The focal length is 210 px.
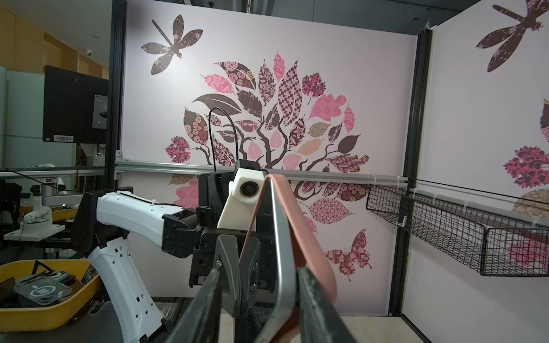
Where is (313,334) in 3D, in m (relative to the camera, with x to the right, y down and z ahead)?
(0.012, 0.050, 0.075)

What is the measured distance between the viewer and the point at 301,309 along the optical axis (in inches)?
3.51

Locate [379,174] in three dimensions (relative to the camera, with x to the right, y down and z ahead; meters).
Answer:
(0.381, 0.008, 0.818)

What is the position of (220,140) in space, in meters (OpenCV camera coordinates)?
(-0.188, -0.101, 0.711)

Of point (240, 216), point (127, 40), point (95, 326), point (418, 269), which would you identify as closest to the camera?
point (240, 216)

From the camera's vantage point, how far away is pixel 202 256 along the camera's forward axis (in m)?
0.24

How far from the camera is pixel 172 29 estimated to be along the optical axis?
65.2cm

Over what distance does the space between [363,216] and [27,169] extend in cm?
110.0

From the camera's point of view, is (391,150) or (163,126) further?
(391,150)

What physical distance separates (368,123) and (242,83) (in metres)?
0.47

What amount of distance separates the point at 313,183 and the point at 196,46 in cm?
59.5

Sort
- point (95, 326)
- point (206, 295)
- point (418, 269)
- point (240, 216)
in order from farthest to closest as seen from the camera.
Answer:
point (418, 269) → point (95, 326) → point (240, 216) → point (206, 295)

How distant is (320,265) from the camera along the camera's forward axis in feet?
0.31

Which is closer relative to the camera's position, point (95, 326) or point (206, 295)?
point (206, 295)

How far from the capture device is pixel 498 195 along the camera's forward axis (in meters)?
0.57

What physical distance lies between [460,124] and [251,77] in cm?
64.8

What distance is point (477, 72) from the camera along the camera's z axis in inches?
24.58

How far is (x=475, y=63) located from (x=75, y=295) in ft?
4.20

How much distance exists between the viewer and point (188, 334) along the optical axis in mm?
62

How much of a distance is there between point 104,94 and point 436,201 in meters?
1.17

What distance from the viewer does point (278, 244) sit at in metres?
0.10

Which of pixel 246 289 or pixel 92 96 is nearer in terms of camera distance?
pixel 246 289

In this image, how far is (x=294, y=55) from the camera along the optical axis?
28.53 inches
